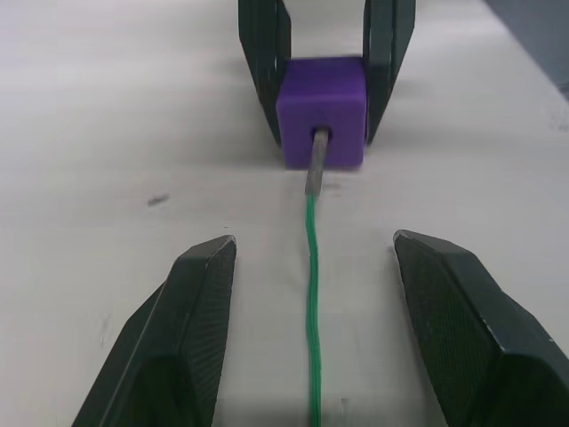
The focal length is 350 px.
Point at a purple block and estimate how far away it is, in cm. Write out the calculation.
Position in the image: (323, 91)
Opposite edges: (277, 112), (365, 112)
Size in the image = 365 - 277 = 88 px
Actual size ≈ 2.8 cm
Distance = focal length * actual size / size in the image = 350 * 2.8 / 88 = 11.1 cm
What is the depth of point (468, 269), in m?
0.07
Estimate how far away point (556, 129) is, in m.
0.13
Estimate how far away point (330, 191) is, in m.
0.12
